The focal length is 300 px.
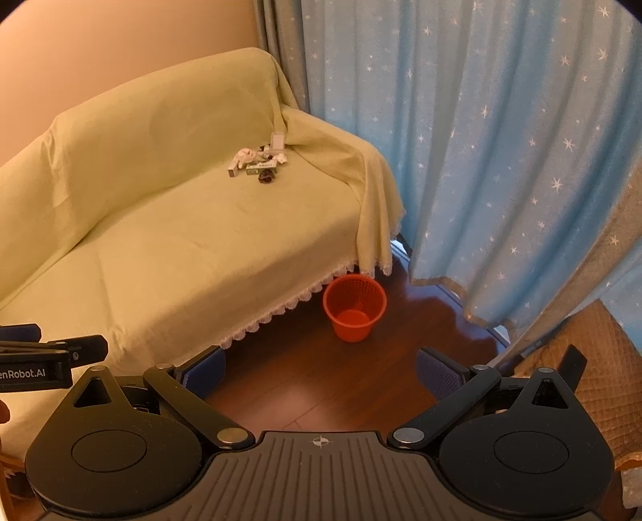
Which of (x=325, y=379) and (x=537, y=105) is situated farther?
(x=325, y=379)

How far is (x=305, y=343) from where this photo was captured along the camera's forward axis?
3.354 ft

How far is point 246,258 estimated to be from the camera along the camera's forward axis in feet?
2.618

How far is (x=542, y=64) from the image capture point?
362mm

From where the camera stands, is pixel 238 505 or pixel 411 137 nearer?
pixel 238 505

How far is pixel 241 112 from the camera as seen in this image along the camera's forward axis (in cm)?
101.3

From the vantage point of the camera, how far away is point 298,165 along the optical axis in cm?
103.3

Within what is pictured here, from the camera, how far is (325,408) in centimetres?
88.5

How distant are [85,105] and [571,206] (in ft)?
4.411

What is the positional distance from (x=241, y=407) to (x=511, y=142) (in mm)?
1024

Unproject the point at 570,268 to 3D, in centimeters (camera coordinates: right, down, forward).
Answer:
(60.6, -0.3, 55.1)

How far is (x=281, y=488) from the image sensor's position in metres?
0.043

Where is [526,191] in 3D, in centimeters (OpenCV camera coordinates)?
(47.6, -17.4, 56.3)

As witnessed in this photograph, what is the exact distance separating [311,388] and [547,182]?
856 millimetres

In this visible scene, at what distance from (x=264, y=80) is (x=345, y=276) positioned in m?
0.755

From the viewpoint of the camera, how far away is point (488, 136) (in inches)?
21.17

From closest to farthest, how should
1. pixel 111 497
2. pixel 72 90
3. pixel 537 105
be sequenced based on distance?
pixel 111 497 < pixel 537 105 < pixel 72 90

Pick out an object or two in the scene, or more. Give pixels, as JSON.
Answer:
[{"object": "brown quilted cushion", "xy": [594, 360]}]
